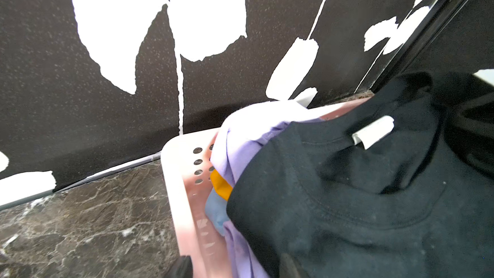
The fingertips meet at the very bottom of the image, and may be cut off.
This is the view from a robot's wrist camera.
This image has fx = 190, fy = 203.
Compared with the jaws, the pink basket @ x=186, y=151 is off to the left.
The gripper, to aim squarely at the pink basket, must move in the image up.
